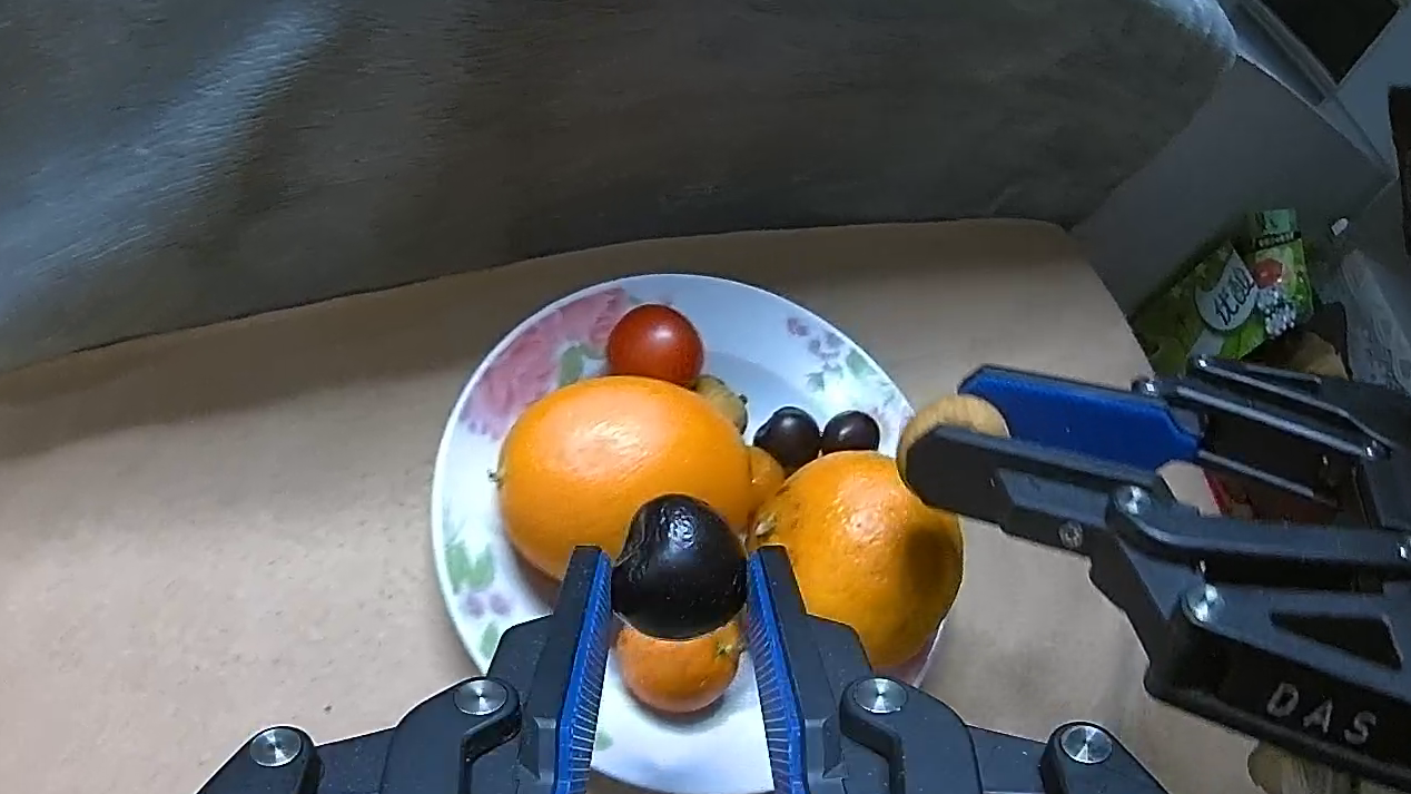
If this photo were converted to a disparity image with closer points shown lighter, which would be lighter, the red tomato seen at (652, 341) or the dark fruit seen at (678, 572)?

The dark fruit.

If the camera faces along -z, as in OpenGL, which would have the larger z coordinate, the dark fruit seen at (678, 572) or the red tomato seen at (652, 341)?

The dark fruit.

